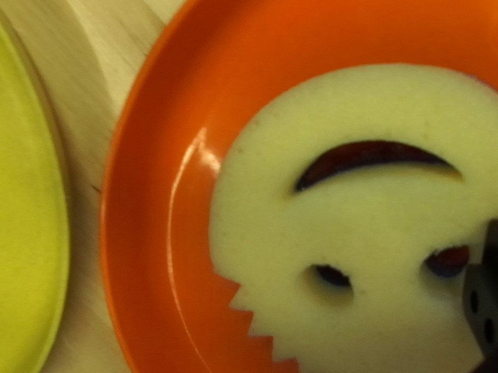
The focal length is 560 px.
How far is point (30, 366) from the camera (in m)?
0.224
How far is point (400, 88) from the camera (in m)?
0.141
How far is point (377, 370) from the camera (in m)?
0.183
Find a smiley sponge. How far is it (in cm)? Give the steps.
Pixel: (380, 216)
Opposite edges: (295, 361), (456, 72)
Size in the image = √((456 − 295)² + (361 − 72)²) = 331 px
Actual size ≈ 10.1 cm
Depth = focal length × actual size ÷ size in the image = 560 × 10.1 ÷ 331 = 17.1 cm
